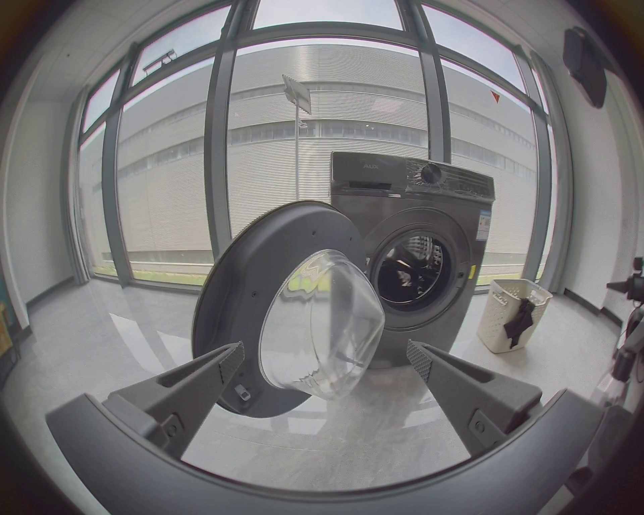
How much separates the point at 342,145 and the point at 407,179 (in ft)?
2.485

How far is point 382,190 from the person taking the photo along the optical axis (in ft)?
1.501

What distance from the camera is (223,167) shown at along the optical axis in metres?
1.015

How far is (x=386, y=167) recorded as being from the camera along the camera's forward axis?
1.434 feet

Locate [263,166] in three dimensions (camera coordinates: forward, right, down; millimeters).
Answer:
(1054, -383, -605)

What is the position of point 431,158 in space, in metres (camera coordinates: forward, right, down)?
(0.965, 0.755, -0.677)

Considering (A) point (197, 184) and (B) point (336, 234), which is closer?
(B) point (336, 234)

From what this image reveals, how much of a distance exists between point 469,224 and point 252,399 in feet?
2.452

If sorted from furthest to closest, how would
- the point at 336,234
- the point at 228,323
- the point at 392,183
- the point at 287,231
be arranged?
the point at 392,183 > the point at 336,234 > the point at 287,231 > the point at 228,323

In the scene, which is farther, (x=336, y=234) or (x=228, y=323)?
(x=336, y=234)

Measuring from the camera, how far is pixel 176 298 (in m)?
1.206

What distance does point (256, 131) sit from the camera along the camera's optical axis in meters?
0.987

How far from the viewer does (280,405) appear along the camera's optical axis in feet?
0.906

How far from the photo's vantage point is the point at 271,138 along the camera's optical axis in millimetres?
1000

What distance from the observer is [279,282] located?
0.232m

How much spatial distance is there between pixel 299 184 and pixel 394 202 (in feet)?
2.518

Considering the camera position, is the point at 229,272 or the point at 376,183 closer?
the point at 229,272

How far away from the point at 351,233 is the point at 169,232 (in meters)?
1.549

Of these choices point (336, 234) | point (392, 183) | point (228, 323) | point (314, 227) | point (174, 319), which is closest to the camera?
point (228, 323)

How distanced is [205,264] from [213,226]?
0.408 metres

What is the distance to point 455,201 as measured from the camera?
453mm

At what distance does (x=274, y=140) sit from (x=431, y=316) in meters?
1.318

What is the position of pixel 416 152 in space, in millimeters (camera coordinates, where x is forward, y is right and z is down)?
(981, 646, -715)
